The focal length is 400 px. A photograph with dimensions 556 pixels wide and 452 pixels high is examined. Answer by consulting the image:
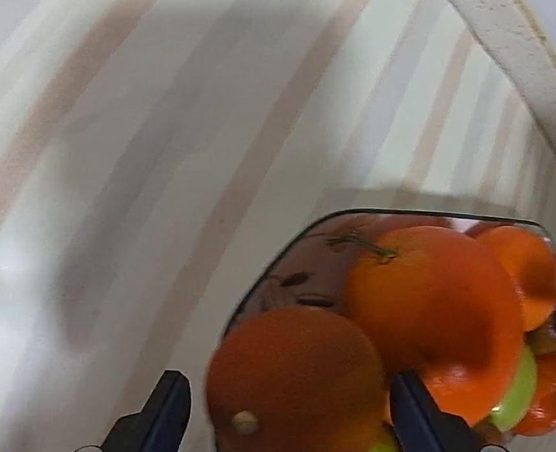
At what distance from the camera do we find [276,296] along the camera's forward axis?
13.5 centimetres

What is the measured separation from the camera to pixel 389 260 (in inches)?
5.27

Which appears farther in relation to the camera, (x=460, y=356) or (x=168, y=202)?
(x=168, y=202)

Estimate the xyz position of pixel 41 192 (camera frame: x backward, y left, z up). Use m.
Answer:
(-0.127, 0.086, 0.014)

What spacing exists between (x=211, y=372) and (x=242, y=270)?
0.066 meters

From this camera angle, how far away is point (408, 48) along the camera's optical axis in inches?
8.20

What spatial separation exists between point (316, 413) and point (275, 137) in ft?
0.381

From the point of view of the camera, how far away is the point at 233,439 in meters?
0.095

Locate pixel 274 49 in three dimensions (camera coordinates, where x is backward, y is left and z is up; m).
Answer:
(-0.170, 0.002, 0.081)

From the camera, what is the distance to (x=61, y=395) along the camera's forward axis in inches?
5.04

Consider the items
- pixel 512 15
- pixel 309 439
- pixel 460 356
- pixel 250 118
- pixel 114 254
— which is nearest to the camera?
pixel 309 439

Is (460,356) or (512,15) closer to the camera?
(460,356)

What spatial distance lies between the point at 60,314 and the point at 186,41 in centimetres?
11.8

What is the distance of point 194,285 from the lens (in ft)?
0.507

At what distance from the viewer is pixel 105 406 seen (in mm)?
136

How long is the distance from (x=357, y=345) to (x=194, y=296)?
0.075 meters

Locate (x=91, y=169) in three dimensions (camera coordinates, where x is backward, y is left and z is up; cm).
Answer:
(-13.6, 6.9, 2.2)

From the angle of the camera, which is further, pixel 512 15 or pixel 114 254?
pixel 512 15

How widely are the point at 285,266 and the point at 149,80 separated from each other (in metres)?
0.090

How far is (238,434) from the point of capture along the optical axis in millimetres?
93

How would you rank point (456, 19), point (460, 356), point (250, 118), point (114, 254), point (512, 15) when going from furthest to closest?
point (456, 19) → point (512, 15) → point (250, 118) → point (114, 254) → point (460, 356)

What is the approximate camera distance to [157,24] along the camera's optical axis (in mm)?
145

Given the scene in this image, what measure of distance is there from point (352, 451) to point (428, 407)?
0.026 metres
